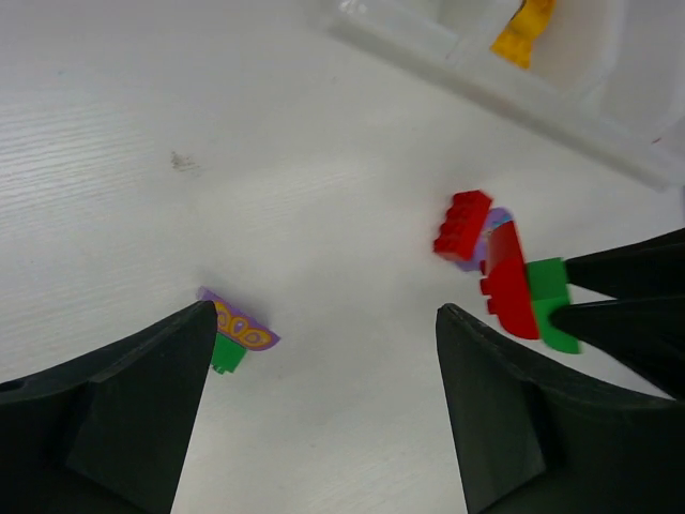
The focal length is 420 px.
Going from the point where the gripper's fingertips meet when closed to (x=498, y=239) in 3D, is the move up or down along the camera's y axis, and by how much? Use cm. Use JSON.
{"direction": "up", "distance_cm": 3.0}

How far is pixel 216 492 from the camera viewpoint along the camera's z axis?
0.308 m

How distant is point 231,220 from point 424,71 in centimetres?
20.6

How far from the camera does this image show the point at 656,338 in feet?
0.599

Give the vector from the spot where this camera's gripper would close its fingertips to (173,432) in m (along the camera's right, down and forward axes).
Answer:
(-0.039, 0.029, -0.037)

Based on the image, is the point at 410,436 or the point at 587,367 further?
the point at 587,367

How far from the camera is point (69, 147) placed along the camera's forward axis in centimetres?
26.0

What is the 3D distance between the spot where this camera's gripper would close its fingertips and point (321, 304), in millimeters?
182

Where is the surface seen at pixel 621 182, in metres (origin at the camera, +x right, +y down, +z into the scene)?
(0.312, -0.089, 0.455)

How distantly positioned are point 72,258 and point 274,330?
0.469 ft

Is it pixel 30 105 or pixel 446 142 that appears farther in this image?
pixel 446 142

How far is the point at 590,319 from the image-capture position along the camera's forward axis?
0.646ft

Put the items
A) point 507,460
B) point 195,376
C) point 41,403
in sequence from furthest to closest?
point 195,376
point 507,460
point 41,403

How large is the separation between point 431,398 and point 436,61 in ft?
0.965

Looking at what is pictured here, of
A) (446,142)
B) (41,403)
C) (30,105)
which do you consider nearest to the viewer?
(41,403)

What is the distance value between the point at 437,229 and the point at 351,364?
0.452 ft

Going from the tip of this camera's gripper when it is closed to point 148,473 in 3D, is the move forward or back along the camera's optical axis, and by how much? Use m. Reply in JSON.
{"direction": "back", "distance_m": 0.052}

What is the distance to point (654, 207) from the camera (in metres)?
0.479

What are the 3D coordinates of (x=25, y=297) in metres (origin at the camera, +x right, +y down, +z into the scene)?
(-0.194, 0.021, 0.256)

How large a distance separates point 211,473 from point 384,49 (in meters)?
0.355

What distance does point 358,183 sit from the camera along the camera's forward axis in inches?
13.23

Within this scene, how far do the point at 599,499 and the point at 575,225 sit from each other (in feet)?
1.420

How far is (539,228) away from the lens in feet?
1.356

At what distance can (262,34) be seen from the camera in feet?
0.987

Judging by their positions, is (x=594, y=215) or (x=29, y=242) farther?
(x=594, y=215)

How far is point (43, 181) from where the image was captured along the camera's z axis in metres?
0.256

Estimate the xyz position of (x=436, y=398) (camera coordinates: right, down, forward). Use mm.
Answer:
(89, 123, 378)
